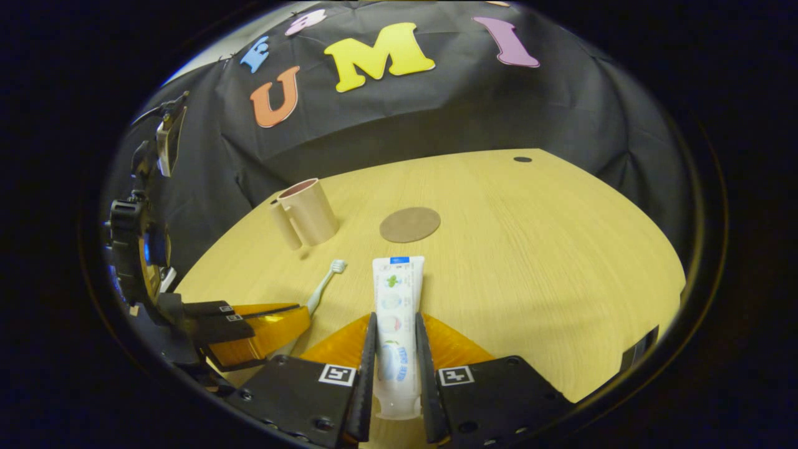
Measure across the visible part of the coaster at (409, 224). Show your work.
Real size ≈ 9.1 cm
Edge pixels: (380, 233), (439, 217)
Apparent size = sqrt((439 - 380)^2 + (233 - 217)^2) = 61 px
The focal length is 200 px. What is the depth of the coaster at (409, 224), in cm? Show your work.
Depth = focal length * real size / apparent size = 200 * 9.1 / 61 = 29.8 cm
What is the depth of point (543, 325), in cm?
11.4
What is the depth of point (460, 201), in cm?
32.3
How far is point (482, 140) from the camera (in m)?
0.55
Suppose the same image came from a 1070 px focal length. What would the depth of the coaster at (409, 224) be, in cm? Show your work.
Depth = focal length * real size / apparent size = 1070 * 9.1 / 61 = 159.6 cm
